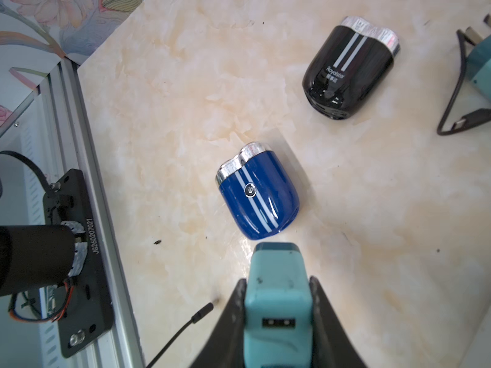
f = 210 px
estimated width of the blue shaver: 54 millimeters
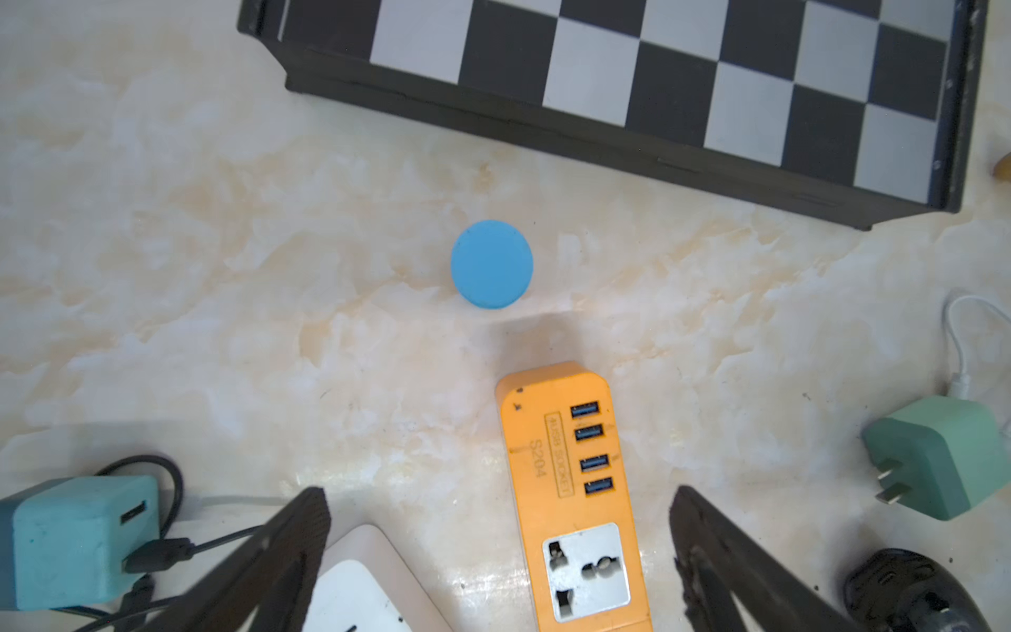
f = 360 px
estimated width of the blue cylinder: 29 millimeters
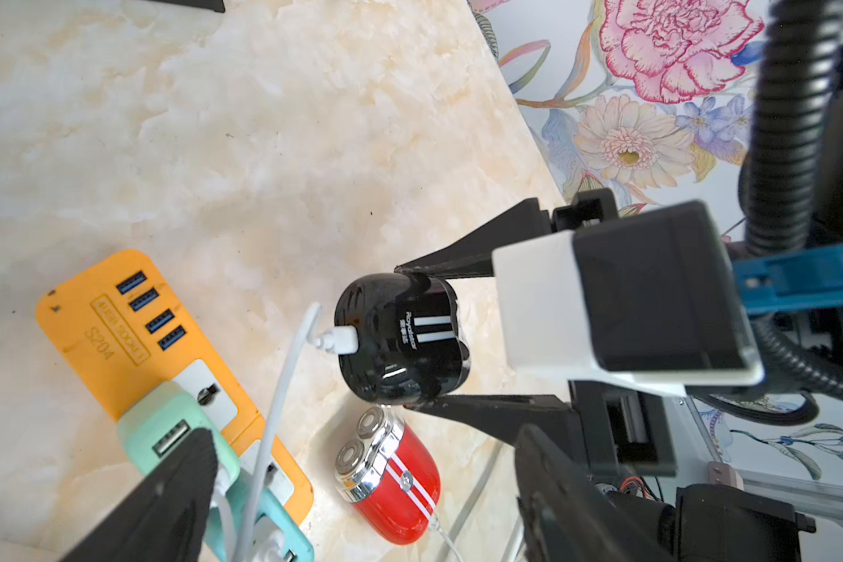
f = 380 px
estimated width of the red shaver: 64 millimeters
